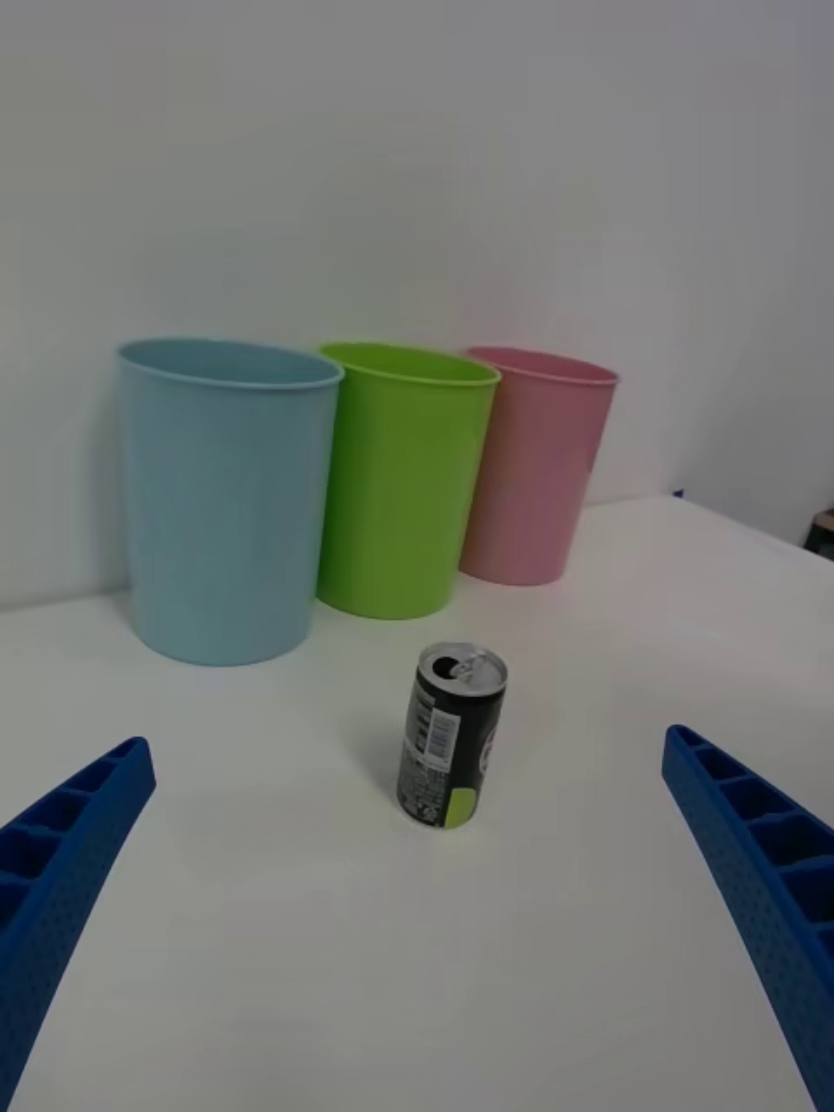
Does the can located at 456,701 fit in 20 mm of space side to side? Return JSON.

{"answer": false}

Before the grasp: does the light blue bin located at 226,476 fit within a 200 mm grip aperture? Return JSON.

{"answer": true}

How long is it, the light blue bin located at 226,476 (mm)? Return JSON.

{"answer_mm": 263}

Please estimate the real-world length of the can located at 456,701, taking its longest visible dimension. [mm] Return JSON.

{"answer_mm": 112}

